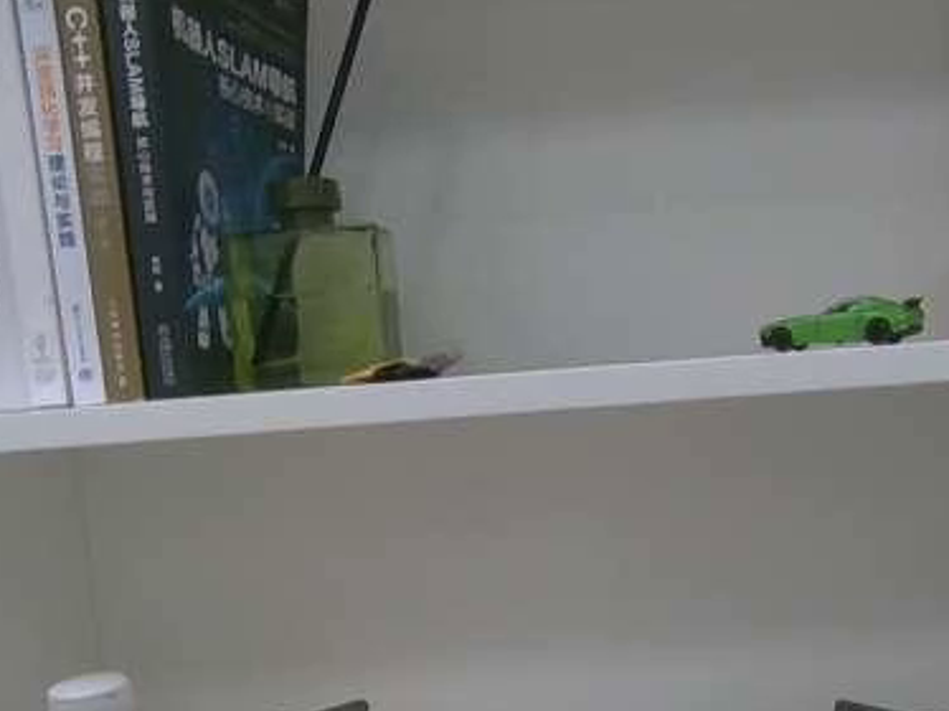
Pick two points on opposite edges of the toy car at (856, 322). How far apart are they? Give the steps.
Actual span ≈ 8.3 cm
Edges: (758, 330), (925, 317)
Span in the image = sqrt((925 - 758)^2 + (330 - 317)^2) = 168 px
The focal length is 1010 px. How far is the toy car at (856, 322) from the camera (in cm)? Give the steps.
Depth = focal length * actual span / span in the image = 1010 * 8.3 / 168 = 49.9 cm
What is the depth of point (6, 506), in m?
0.618
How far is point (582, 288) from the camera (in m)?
0.683
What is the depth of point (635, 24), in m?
0.659
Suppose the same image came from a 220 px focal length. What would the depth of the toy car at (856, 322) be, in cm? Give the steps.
Depth = focal length * actual span / span in the image = 220 * 8.3 / 168 = 10.9 cm
